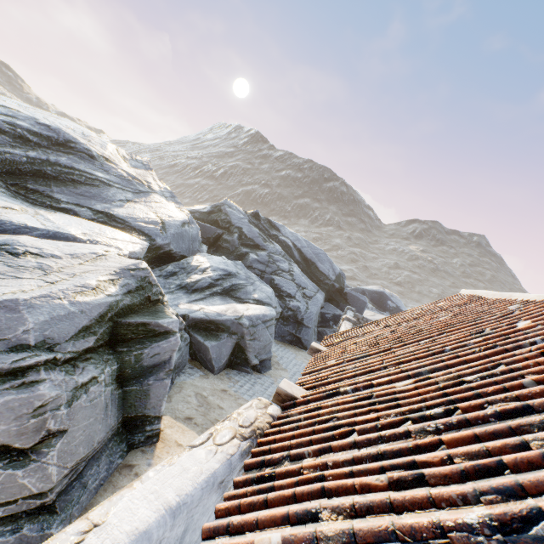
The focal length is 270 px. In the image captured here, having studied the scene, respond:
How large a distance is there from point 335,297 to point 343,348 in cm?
1643

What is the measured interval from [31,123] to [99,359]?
12.9 metres

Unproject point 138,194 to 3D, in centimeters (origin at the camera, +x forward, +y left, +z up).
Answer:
(1407, 693, 402)

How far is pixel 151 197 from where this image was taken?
1457 cm

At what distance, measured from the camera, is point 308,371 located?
5.27 metres

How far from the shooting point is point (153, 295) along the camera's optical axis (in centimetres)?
682

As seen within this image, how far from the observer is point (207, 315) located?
10328mm

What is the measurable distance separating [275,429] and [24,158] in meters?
13.6

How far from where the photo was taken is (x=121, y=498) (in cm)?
195

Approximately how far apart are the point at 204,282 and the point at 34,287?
803 centimetres

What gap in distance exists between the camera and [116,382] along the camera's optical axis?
17.5 feet

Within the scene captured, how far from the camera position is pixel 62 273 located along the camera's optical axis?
5039 millimetres

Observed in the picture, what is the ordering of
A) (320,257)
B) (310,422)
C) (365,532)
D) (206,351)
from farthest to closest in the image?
(320,257) > (206,351) > (310,422) > (365,532)

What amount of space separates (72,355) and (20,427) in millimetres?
1010

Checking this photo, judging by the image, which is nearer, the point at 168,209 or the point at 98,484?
the point at 98,484

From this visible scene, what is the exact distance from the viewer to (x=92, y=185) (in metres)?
12.2

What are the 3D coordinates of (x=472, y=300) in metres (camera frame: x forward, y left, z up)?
(6.40, -4.71, -0.67)

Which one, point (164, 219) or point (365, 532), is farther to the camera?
point (164, 219)

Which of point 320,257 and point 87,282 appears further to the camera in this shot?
point 320,257

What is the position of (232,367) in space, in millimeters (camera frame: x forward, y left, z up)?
(10758, 1563, -3782)

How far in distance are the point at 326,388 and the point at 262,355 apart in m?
8.06

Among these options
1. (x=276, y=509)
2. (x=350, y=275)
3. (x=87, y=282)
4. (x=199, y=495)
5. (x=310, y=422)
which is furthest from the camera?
(x=350, y=275)

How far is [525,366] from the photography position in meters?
2.57
